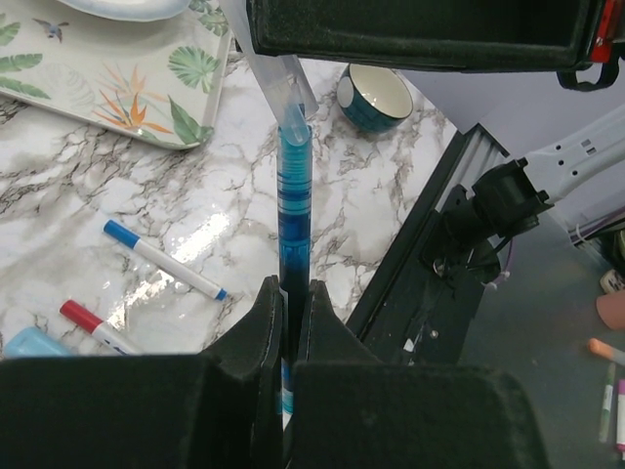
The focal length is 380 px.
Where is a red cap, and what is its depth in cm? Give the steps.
Position in the image: (70, 310)
Edge pixels: (64, 304), (96, 326)
Span in the image = √((96 − 64)² + (326 − 304)²) = 39 px
Actual span ≈ 2.9 cm
Depth = focal length × actual span ÷ span in the image = 380 × 2.9 ÷ 39 = 28.3 cm
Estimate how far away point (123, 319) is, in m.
0.317
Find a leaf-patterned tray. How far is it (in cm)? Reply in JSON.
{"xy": [144, 80], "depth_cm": 42.2}
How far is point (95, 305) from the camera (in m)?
0.311
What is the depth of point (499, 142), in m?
0.774
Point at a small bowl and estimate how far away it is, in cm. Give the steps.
Position in the image: (367, 105)
Edge pixels: (344, 69), (399, 123)
Span in the image = √((399 − 344)² + (123 − 69)²) = 77 px
Actual span ≈ 10.7 cm
Depth = focal length × actual span ÷ span in the image = 380 × 10.7 ÷ 77 = 52.8 cm
